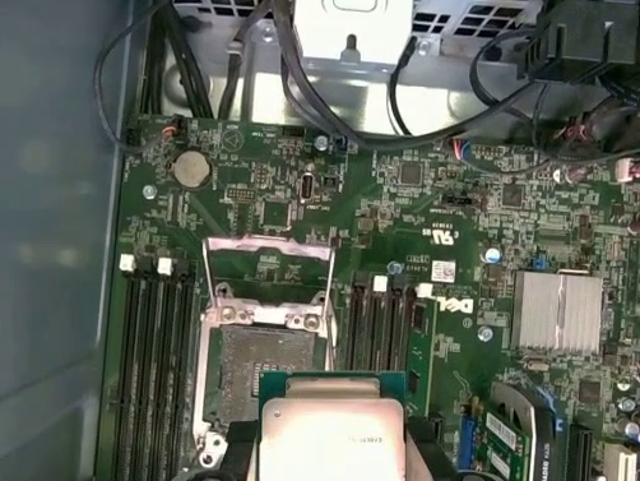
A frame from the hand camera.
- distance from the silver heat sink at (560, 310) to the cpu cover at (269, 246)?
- Around 16.2 centimetres
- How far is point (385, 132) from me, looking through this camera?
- Around 30.1 centimetres
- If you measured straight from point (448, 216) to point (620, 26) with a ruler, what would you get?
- Around 11.9 centimetres
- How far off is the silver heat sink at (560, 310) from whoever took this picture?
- Around 27.9 centimetres
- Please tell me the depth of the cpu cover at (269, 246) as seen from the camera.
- Around 28.3 centimetres
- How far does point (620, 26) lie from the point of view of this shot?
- Around 21.6 centimetres
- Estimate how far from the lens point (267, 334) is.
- Around 27.9 centimetres
